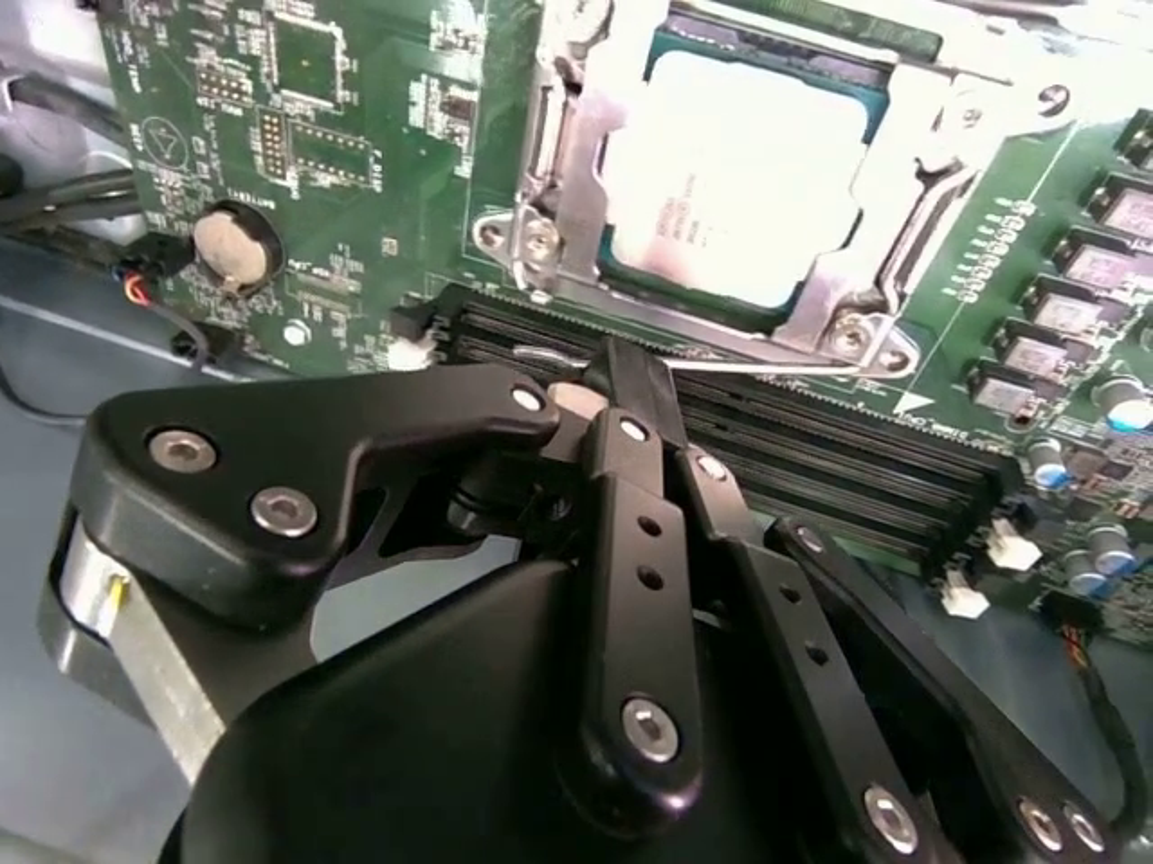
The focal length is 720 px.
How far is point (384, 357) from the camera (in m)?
0.197
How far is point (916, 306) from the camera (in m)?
0.150
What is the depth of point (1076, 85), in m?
0.117
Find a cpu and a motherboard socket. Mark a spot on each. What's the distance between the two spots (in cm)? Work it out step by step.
Cpu: pixel (737, 170), depth ≈ 13.4 cm
Motherboard socket: pixel (543, 164), depth ≈ 14.5 cm
Offset in the image plane ≈ 3.7 cm
Depth offset = 14.5 - 13.4 = 1.1 cm
Straight-line distance = sqrt(offset in the image plane^2 + depth offset^2) = sqrt(3.7^2 + 1.1^2) = 3.9 cm
